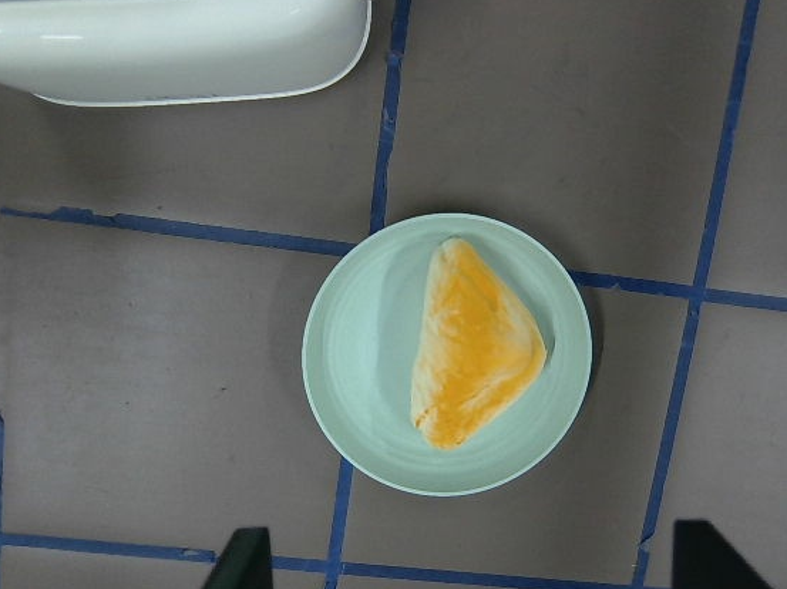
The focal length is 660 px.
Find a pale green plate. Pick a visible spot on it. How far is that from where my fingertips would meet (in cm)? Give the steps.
Where the fingertips would meet: at (468, 541), depth ~ 16.0 cm
Pale green plate: at (360, 345), depth ~ 46.2 cm
Forward = object depth - fingertip depth = 46.2 - 16.0 = 30.2 cm
Right of the fingertips ~ -5.5 cm
Down from the fingertips ~ -2.4 cm
Straight-line distance = sqrt(forward**2 + right**2 + down**2) = sqrt(30.2**2 + (-5.5)**2 + (-2.4)**2) = 30.8 cm
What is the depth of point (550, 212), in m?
0.464
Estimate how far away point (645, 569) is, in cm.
51.5
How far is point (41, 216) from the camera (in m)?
0.438
